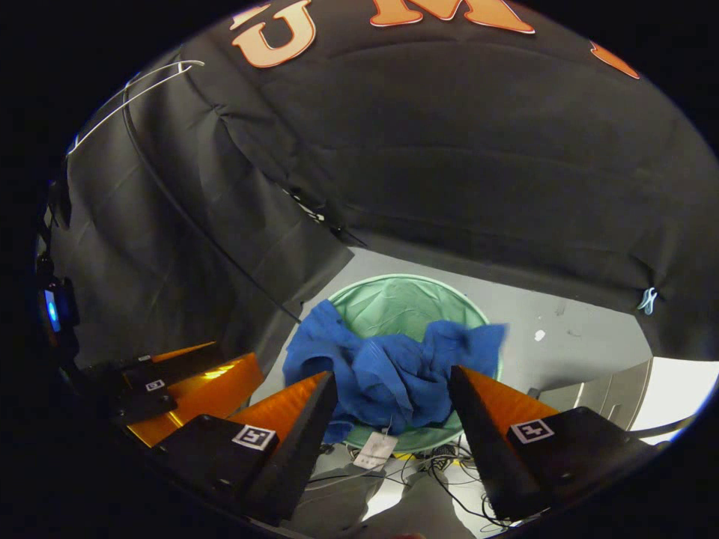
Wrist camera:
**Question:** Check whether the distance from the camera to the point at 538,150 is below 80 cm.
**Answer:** Yes

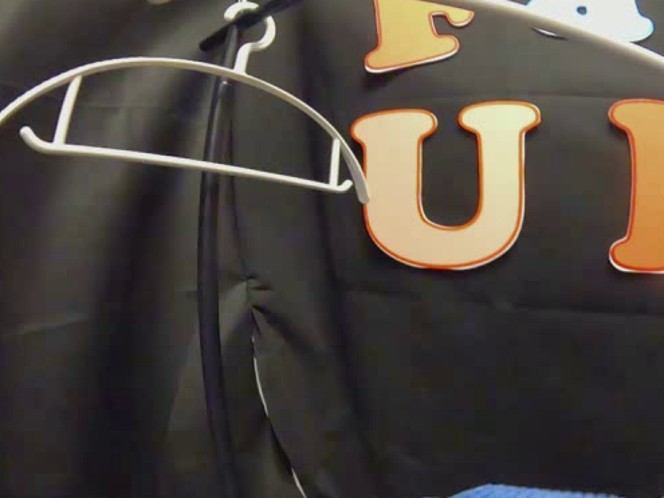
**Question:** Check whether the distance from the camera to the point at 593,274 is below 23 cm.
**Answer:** No

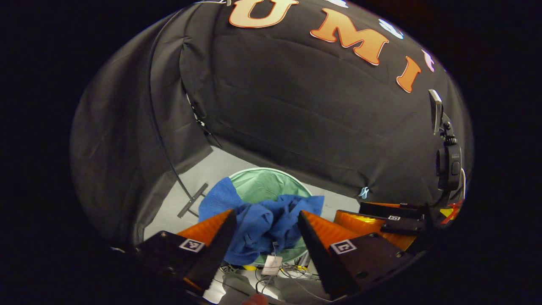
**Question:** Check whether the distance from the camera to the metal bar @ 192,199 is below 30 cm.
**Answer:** No

